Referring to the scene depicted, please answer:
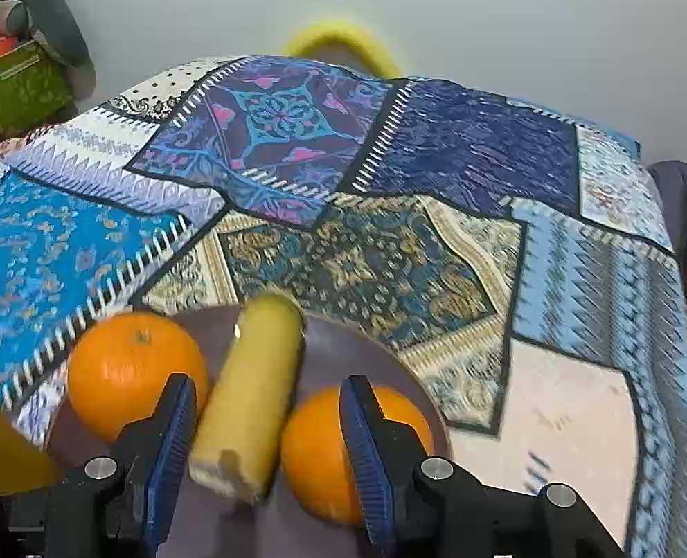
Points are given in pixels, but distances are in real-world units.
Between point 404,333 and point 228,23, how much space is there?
1.211 meters

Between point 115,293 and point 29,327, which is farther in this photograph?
point 115,293

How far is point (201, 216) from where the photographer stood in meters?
0.321

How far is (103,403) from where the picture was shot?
0.153 m

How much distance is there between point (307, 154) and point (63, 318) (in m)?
0.268

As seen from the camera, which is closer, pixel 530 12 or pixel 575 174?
pixel 575 174

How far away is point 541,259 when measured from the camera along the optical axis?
304 mm

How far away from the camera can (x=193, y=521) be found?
0.529 feet

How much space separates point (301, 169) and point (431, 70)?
91.5 cm

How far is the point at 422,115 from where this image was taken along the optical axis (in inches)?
17.36

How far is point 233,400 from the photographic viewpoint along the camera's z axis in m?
0.178

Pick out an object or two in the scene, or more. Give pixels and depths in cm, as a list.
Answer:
- patchwork cover (347, 186): 37.1 cm

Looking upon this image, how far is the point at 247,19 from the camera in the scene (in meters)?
1.076

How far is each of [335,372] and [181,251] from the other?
15.4 cm

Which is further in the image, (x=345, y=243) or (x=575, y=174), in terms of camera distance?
(x=575, y=174)

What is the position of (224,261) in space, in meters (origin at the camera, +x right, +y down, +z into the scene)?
(-0.086, -0.013, 0.304)

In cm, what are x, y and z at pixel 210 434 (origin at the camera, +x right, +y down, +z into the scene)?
(-5.4, 6.5, 16.4)

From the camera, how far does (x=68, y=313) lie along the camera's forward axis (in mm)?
228
